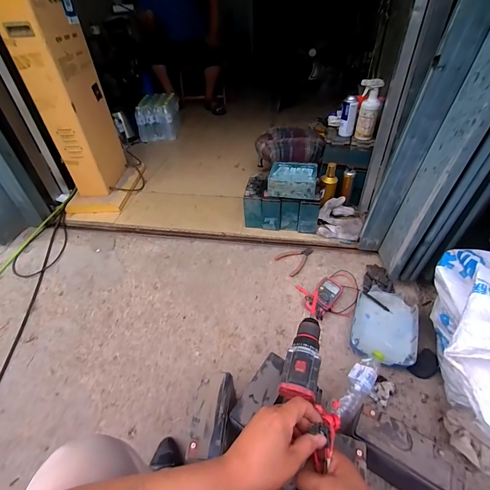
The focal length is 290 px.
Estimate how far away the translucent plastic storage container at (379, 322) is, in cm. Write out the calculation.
Edges: (384, 291), (384, 364)
True size across the line of sight ≈ 22.9 cm
Size in the image = 364 - 291 = 73 px
Depth = focal length * true size / size in the image = 290 * 22.9 / 73 = 91.0 cm
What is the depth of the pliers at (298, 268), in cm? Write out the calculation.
Edges: (274, 259), (313, 249)
True size across the line of sight ≈ 15.3 cm
Size in the image = sqrt((313 - 274)^2 + (259 - 249)^2) = 40 px
Depth = focal length * true size / size in the image = 290 * 15.3 / 40 = 110.9 cm
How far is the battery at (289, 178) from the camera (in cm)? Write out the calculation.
Edges: (267, 181), (316, 181)
True size across the line of sight ≈ 19.6 cm
Size in the image = 316 - 267 = 49 px
Depth = focal length * true size / size in the image = 290 * 19.6 / 49 = 116.0 cm
